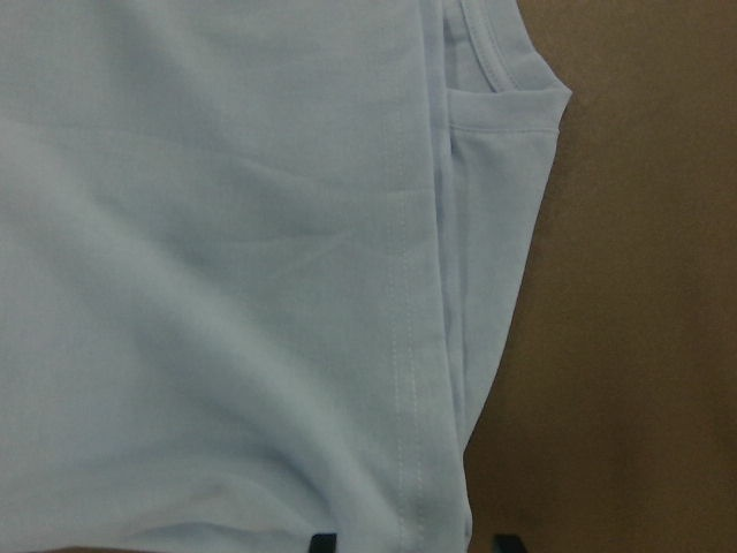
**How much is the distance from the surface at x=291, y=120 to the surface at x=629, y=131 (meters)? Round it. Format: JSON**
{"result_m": 0.14}

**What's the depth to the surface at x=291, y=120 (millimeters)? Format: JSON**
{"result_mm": 241}

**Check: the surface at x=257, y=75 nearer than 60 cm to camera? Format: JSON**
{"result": true}

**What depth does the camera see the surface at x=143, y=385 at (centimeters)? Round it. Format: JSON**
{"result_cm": 22}

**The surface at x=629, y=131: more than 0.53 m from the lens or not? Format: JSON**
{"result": false}

